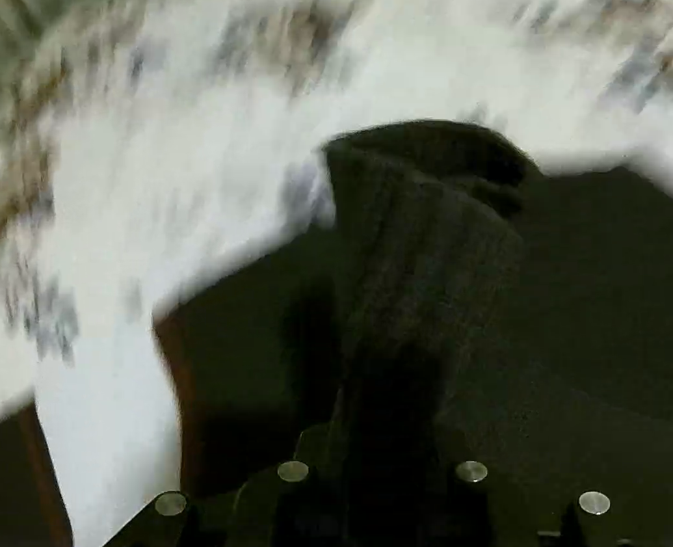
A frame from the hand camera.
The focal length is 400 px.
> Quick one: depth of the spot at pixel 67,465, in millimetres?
Approximately 213 mm.
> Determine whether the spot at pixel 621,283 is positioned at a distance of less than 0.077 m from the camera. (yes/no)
No.
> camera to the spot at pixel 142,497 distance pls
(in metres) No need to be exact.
Approximately 0.19 m.
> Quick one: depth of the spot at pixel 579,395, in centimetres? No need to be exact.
Approximately 16 cm.
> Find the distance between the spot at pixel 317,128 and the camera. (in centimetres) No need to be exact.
Approximately 32 cm.
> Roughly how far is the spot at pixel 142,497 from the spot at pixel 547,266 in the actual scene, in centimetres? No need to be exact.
Approximately 27 cm.
